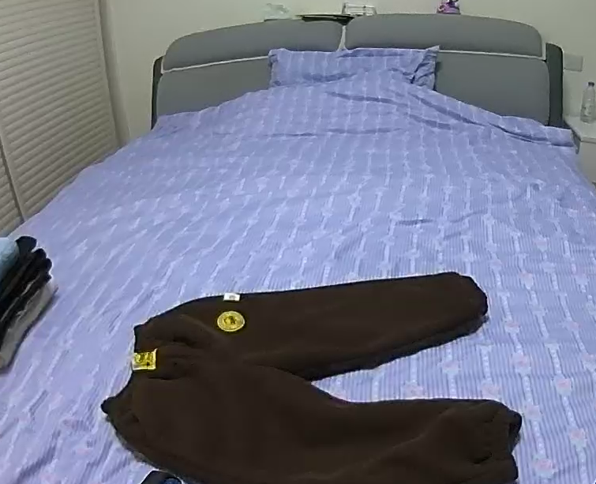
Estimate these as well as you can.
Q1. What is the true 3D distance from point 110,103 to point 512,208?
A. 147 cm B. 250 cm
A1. B. 250 cm

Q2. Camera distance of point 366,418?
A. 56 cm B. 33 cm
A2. A. 56 cm

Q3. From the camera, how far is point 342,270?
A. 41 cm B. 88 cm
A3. B. 88 cm

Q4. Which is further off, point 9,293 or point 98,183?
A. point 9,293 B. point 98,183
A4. B. point 98,183

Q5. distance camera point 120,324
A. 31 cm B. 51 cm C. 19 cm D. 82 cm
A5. D. 82 cm

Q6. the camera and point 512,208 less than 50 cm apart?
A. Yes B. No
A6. B. No

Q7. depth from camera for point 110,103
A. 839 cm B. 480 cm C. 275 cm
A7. C. 275 cm

